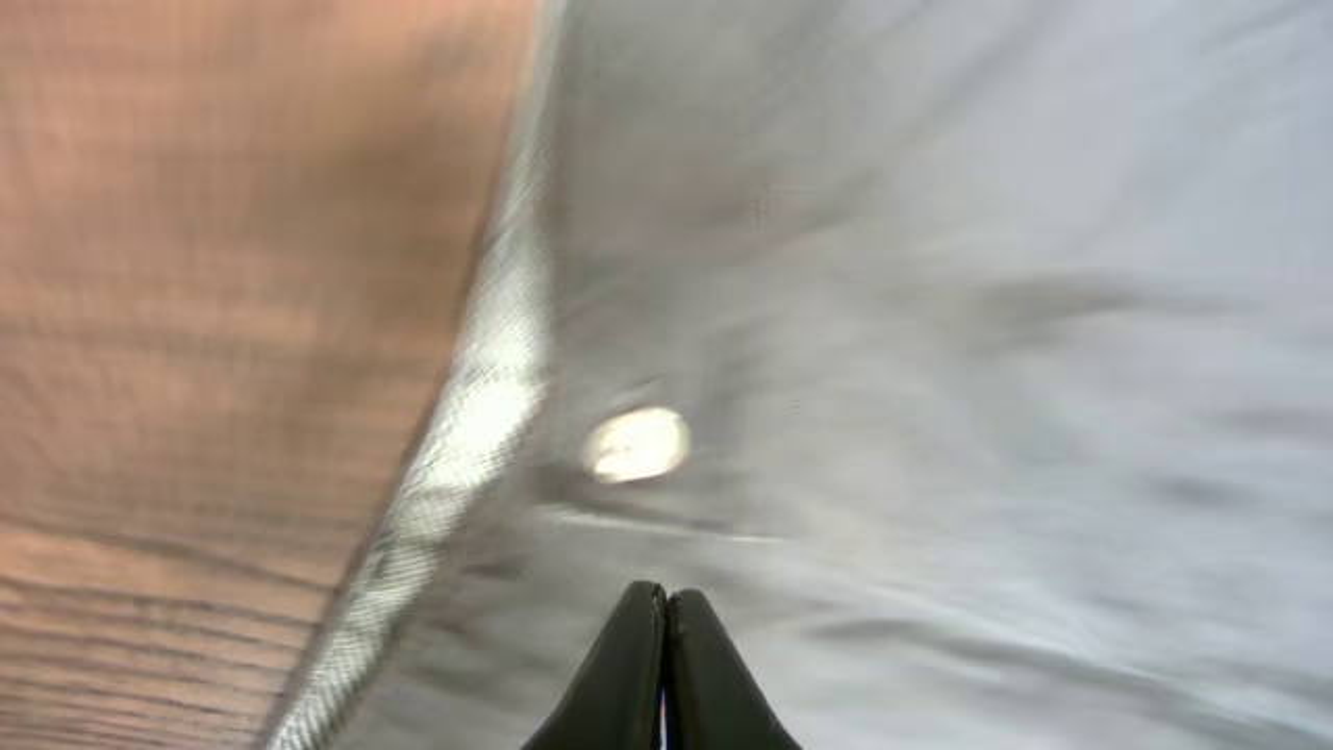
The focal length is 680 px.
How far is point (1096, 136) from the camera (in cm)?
18.0
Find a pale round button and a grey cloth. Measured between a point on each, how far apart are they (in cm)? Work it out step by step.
Pale round button: pixel (636, 448), depth ≈ 16.3 cm
Grey cloth: pixel (946, 219), depth ≈ 17.3 cm
Offset across the image ≈ 9.8 cm
Depth offset = 17.3 − 16.3 = 1.0 cm
Straight-line distance = √(offset across the image² + depth offset²) = √(9.8² + 1.0²) = 9.9 cm
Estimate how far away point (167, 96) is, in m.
0.13
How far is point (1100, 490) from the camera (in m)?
0.20
